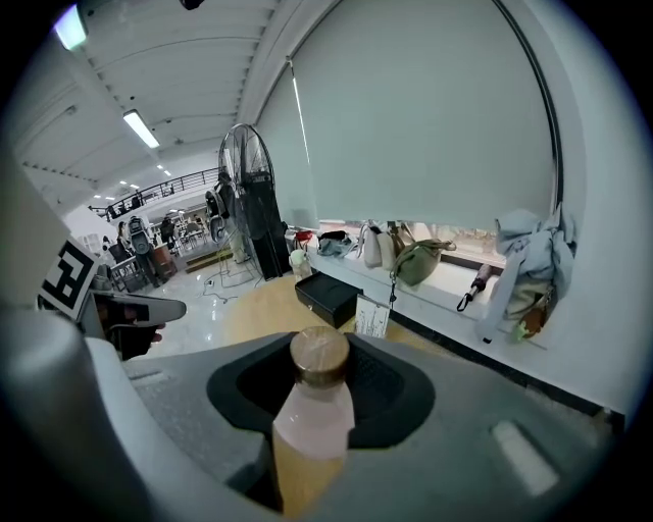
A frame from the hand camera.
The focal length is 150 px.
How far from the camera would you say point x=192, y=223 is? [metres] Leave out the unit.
3.716
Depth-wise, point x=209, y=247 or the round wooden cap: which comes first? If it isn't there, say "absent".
round wooden cap
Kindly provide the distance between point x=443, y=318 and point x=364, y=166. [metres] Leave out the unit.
1.040
